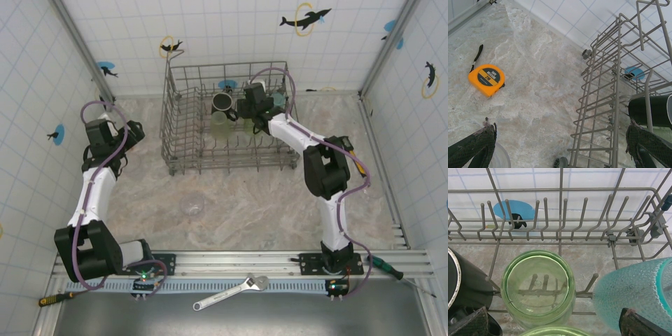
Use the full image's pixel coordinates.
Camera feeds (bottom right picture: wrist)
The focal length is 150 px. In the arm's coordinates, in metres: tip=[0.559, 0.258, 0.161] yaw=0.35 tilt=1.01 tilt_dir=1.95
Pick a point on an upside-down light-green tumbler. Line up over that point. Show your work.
Upside-down light-green tumbler: pixel (537, 286)
Spot straight below the gripper: (554, 323)
Gap right in the picture ≈ -0.013 m
Gap up in the picture ≈ 0.029 m
Picture right, in the arm's axes = (cos(yaw), sin(yaw)) = (cos(0.35), sin(0.35)) = (0.939, 0.343)
Picture up, in the arm's axes = (-sin(yaw), cos(yaw)) = (-0.343, 0.939)
Move = gap right × picture right + gap up × picture up = -0.013 × (0.939, 0.343) + 0.029 × (-0.343, 0.939) = (-0.022, 0.023) m
Goal = tip + move = (0.559, 0.258) + (-0.022, 0.023) = (0.537, 0.281) m
Distance to move = √((-0.022)² + 0.023²) = 0.032 m
Already lined up (within 0.02 m)? 0.032 ≥ 0.02, so no
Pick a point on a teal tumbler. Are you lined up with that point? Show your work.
Teal tumbler: pixel (634, 292)
Spot straight below the gripper: (554, 323)
Gap right in the picture ≈ 0.066 m
Gap up in the picture ≈ 0.024 m
Picture right, in the arm's axes = (cos(yaw), sin(yaw)) = (cos(0.35), sin(0.35)) = (0.939, 0.343)
Picture up, in the arm's axes = (-sin(yaw), cos(yaw)) = (-0.343, 0.939)
Move = gap right × picture right + gap up × picture up = 0.066 × (0.939, 0.343) + 0.024 × (-0.343, 0.939) = (0.054, 0.045) m
Goal = tip + move = (0.559, 0.258) + (0.054, 0.045) = (0.613, 0.303) m
Distance to move = √(0.054² + 0.045²) = 0.070 m
Lined up (within 0.02 m)? 0.070 ≥ 0.02, so no
